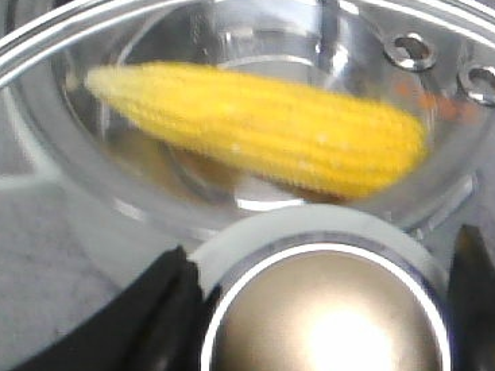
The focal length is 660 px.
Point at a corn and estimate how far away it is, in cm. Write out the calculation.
Position in the image: (305, 136)
Edges: (86, 86), (419, 163)
Apparent size = sqrt((419 - 86)^2 + (163 - 86)^2) = 342 px
Actual size: about 14.5 cm
Depth = focal length * actual size / apparent size = 660 * 14.5 / 342 = 28.0 cm
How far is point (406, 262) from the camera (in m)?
0.115
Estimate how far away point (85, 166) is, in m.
0.267
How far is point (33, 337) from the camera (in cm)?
35.8
